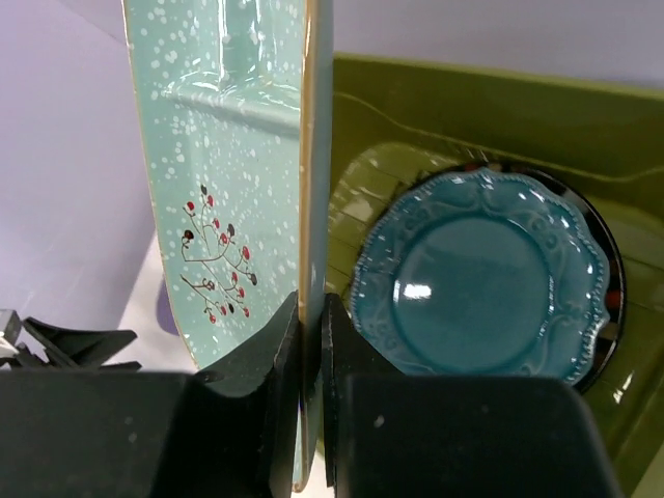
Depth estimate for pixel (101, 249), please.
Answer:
~746 mm.
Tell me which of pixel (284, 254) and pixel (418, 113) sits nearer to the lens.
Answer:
Pixel (284, 254).
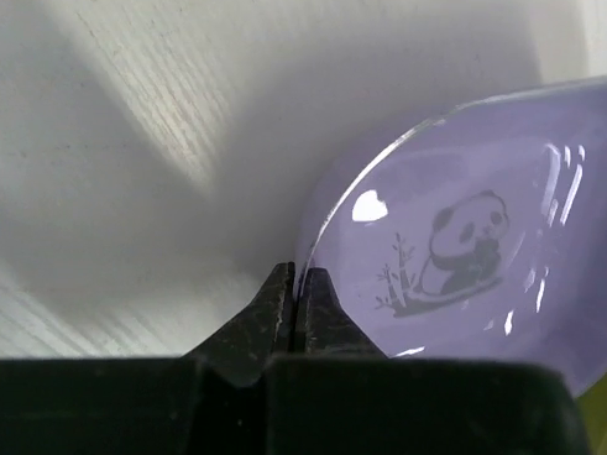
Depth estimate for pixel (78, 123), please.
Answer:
~118 mm.
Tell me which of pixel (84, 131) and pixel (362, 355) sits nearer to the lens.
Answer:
Pixel (362, 355).
